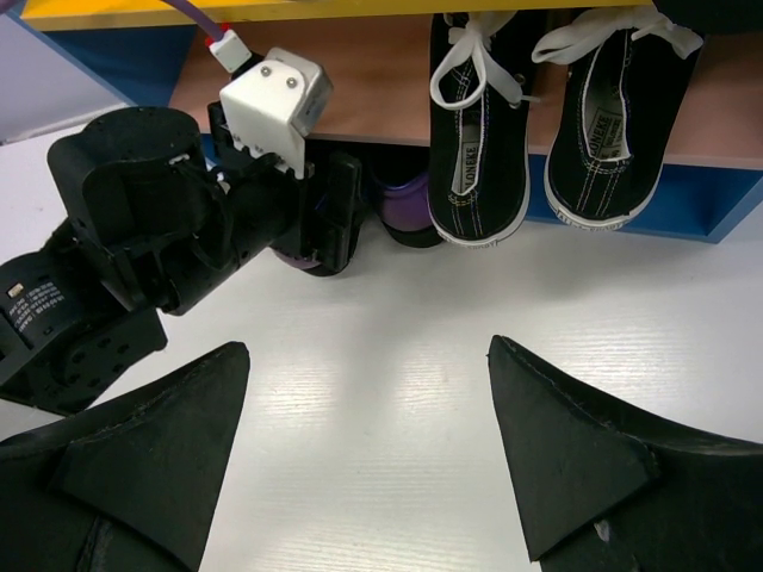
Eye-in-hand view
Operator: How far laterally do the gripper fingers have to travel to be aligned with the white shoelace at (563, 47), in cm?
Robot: Just about 10 centimeters to the right.
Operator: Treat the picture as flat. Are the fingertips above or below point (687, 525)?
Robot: The fingertips appear above point (687, 525) in the picture.
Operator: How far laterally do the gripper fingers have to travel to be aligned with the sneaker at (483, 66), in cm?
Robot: Just about 6 centimeters to the right.
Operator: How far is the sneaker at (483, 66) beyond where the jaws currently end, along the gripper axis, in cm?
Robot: 17 centimeters ahead.
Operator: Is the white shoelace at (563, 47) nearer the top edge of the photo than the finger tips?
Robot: Yes.
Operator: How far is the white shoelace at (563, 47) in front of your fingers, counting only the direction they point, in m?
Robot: Roughly 0.17 meters.
